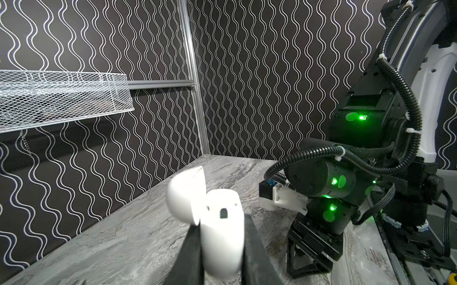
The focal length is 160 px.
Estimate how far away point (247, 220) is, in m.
0.085
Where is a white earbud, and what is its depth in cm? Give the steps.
Position in the image: (222, 215)
Opposite edges: (200, 233), (244, 233)
Size in pixels = 244 - 200 = 44 px
True size: about 1.9 cm
Depth = focal length * true size / size in pixels = 160 * 1.9 / 44 = 6.9 cm
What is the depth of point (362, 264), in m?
0.289
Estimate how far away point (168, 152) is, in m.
0.782
